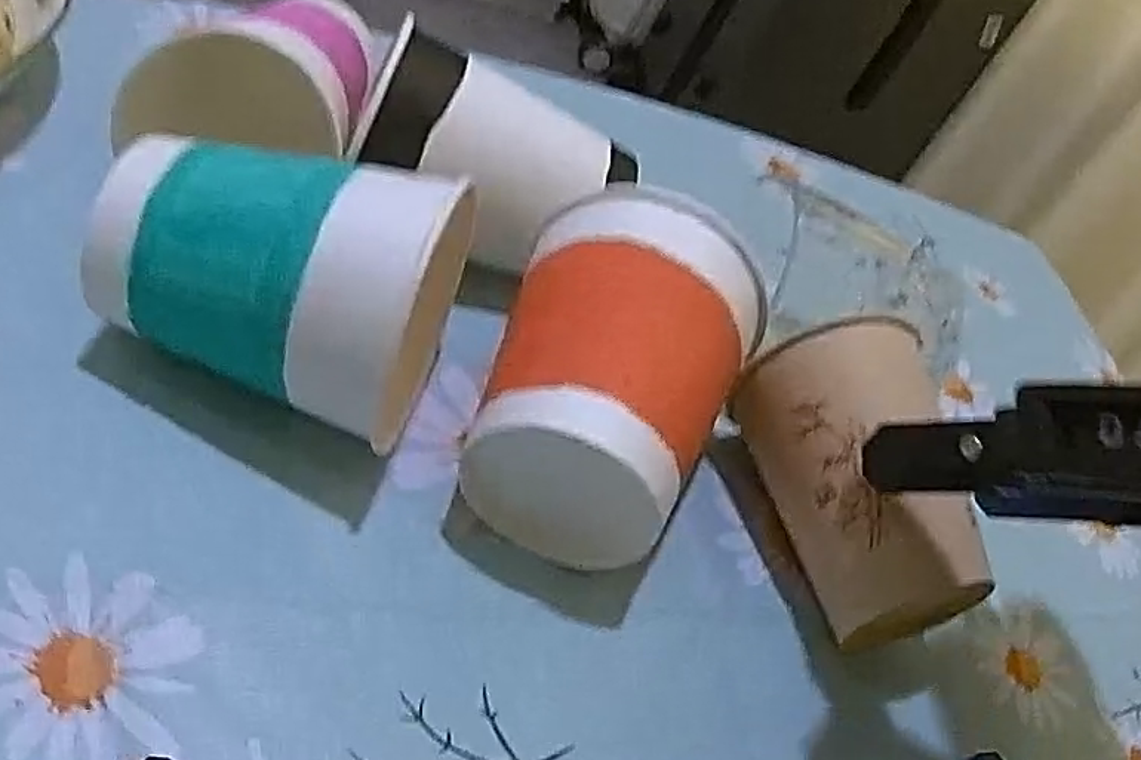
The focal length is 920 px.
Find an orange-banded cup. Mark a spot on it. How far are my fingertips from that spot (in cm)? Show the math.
Where the fingertips would meet: pixel (576, 754), depth ≈ 13.1 cm
Orange-banded cup: pixel (642, 307), depth ≈ 23.5 cm
Forward = object depth − fingertip depth = 23.5 − 13.1 = 10.4 cm
Right of the fingertips ≈ 1.7 cm
Down from the fingertips ≈ -8.9 cm
Distance = √(forward² + right² + down²) = √(10.4² + 1.7² + (-8.9)²) = 13.8 cm
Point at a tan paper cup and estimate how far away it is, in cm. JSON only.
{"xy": [888, 568], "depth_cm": 24.7}
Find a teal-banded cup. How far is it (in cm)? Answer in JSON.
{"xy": [304, 280], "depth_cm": 19.8}
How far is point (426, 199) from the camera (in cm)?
20.5
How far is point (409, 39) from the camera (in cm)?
25.1
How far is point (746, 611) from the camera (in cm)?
27.2
